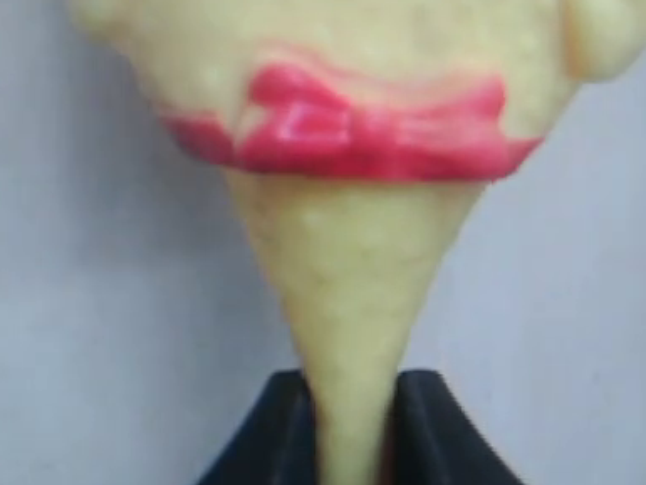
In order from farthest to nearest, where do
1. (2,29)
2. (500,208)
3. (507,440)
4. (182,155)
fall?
(507,440)
(500,208)
(182,155)
(2,29)

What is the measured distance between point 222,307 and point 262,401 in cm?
8.8

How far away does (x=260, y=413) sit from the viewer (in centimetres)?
10.3

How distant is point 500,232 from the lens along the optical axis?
0.738ft

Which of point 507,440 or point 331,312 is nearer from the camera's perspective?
point 331,312

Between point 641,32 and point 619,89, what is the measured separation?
147 millimetres

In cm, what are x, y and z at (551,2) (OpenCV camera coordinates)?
(2.5, -2.6, 8.9)

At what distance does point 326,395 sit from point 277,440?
0.01 metres

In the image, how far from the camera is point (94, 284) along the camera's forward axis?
17.9 centimetres

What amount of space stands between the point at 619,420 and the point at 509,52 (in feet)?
0.68

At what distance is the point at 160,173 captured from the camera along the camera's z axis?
0.584 feet

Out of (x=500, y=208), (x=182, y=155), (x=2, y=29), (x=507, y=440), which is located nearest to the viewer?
(x=2, y=29)

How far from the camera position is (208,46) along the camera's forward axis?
0.09m

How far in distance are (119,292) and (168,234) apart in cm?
1.6

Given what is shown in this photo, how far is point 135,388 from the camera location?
7.45 inches

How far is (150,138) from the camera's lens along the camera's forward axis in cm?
17.5

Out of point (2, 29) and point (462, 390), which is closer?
point (2, 29)

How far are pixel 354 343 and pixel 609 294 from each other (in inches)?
6.72

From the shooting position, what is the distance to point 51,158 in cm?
16.8

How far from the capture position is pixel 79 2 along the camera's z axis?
9.1cm

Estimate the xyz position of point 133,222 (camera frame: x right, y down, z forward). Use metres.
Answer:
(-0.040, -0.004, 0.178)

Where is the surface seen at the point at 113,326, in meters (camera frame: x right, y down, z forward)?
(-0.045, 0.018, 0.183)
